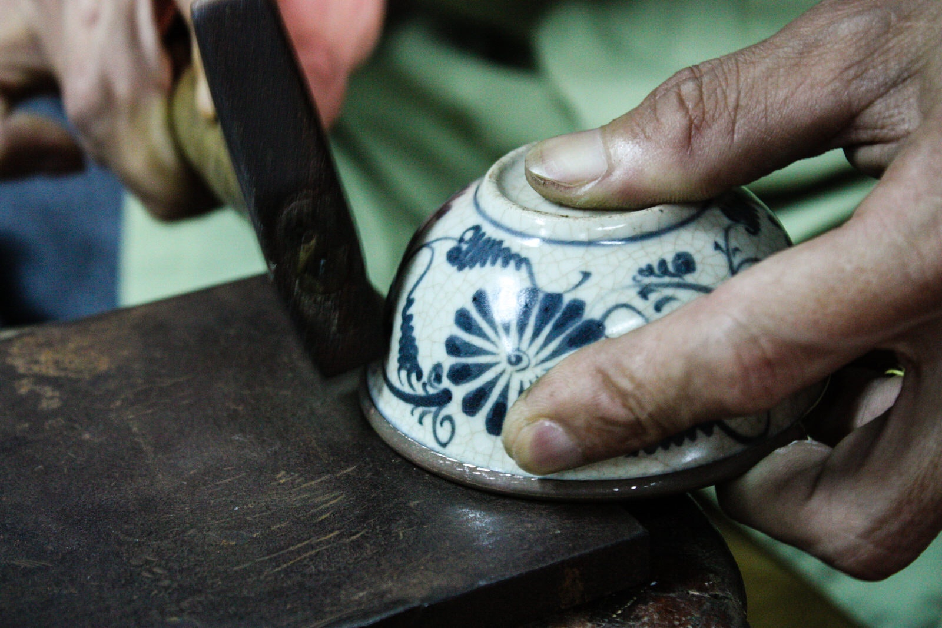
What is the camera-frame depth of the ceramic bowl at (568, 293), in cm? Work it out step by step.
Edge pixels: (366, 385), (821, 385)
Real span parallel to the image plane ≈ 8.9 cm
Span in the image = 821 − 366 = 455 px
Focal length ≈ 3190 px
Depth = focal length × real span / span in the image = 3190 × 8.9 / 455 = 62.4 cm
